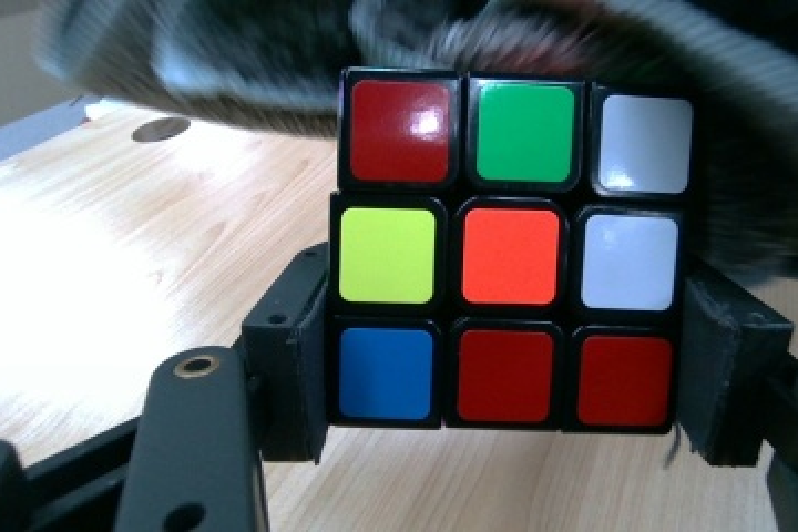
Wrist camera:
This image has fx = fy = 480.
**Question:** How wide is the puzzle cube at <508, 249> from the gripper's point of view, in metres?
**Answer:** 0.061

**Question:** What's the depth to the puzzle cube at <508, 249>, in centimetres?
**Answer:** 8.3

